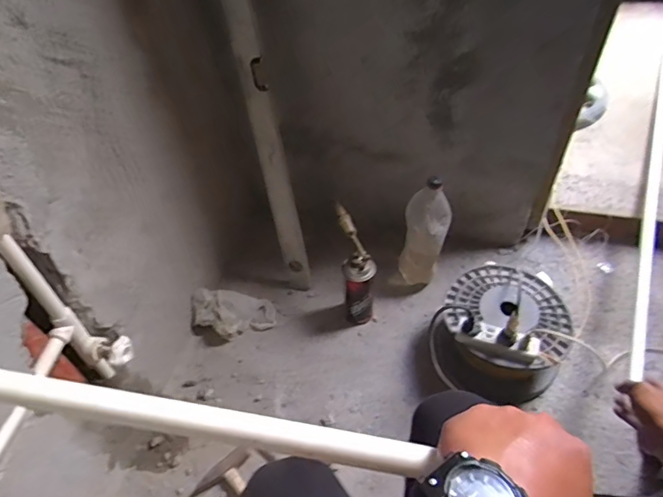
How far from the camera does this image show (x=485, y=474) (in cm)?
23.8

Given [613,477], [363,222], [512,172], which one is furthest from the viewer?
[363,222]

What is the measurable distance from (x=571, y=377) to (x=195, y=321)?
0.821 metres

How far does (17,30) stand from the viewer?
58.0 centimetres

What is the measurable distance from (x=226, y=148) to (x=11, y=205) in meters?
0.623

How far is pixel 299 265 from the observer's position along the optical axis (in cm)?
115.2

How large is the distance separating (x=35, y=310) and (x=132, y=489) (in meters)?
0.400

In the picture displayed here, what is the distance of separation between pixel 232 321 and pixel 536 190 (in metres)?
0.801

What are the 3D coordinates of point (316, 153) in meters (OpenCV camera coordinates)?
(-0.037, -0.245, 1.244)

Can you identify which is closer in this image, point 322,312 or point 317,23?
point 317,23

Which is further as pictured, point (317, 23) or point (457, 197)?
point (457, 197)

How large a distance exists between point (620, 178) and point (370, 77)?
2.479 feet

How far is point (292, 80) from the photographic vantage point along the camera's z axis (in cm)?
113.6

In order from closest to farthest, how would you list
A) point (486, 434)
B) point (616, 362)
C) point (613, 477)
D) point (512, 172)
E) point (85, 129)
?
point (486, 434), point (85, 129), point (613, 477), point (616, 362), point (512, 172)

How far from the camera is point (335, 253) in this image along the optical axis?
123.5 centimetres

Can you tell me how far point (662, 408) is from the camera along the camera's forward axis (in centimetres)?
61.8

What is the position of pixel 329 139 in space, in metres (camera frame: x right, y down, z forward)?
(-0.005, -0.273, 1.210)

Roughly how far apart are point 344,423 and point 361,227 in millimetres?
509

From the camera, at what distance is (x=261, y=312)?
1.138m

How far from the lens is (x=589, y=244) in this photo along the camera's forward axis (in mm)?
1189

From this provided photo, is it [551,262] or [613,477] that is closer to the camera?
[613,477]

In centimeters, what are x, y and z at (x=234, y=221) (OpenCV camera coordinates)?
(-25.0, -7.0, 125.3)

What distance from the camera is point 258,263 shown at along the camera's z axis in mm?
1285
